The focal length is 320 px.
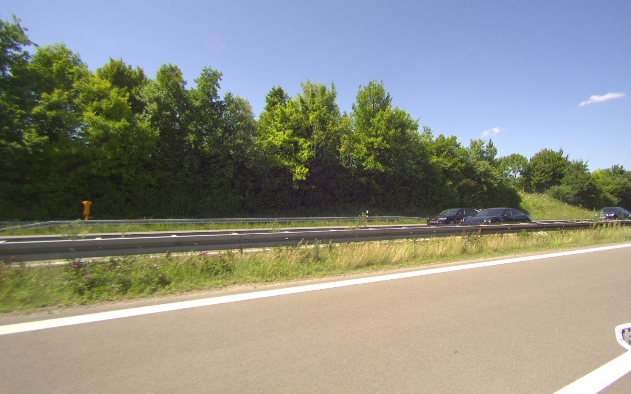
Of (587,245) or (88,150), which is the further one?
(88,150)

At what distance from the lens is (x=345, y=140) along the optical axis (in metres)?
35.2

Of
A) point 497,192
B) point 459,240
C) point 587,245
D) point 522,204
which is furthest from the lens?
point 522,204

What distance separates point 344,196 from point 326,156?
507 centimetres

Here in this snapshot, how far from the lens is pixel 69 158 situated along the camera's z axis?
2274cm

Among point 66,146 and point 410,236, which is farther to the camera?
point 66,146

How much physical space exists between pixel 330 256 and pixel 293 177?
24.3 metres

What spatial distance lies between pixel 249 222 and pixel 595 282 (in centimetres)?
2205

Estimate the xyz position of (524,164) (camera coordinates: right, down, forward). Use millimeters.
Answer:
(43773, -7200, 68709)

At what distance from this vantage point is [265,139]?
36321 mm

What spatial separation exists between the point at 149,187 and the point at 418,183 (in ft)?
99.0

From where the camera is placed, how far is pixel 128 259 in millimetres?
6277

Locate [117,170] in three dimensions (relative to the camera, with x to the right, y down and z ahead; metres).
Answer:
(-15.10, -2.09, 24.33)

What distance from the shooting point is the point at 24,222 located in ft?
65.8

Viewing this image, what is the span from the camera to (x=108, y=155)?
23562 millimetres

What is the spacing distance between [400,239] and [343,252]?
2248 mm

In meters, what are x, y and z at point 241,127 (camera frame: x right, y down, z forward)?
(-6.92, -6.24, 29.35)

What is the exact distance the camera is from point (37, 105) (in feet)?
71.6

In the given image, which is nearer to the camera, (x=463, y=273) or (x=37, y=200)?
(x=463, y=273)

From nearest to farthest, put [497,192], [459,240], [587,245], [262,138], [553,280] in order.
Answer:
[553,280], [459,240], [587,245], [262,138], [497,192]

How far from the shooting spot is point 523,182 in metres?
70.6

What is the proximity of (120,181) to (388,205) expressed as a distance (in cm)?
2749

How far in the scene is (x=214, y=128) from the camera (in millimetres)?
28614
